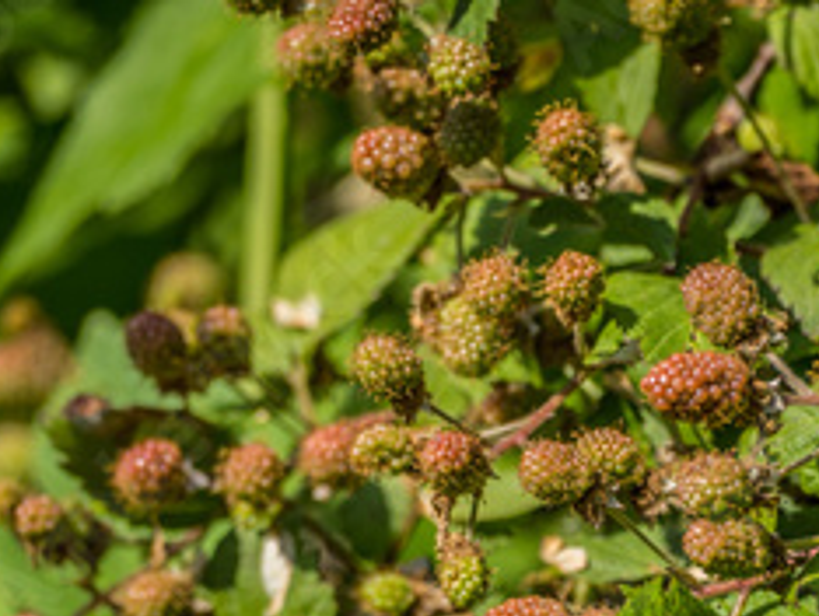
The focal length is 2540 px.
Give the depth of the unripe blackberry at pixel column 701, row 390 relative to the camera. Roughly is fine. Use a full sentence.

The image puts the unripe blackberry at pixel column 701, row 390 at a depth of 15 inches.

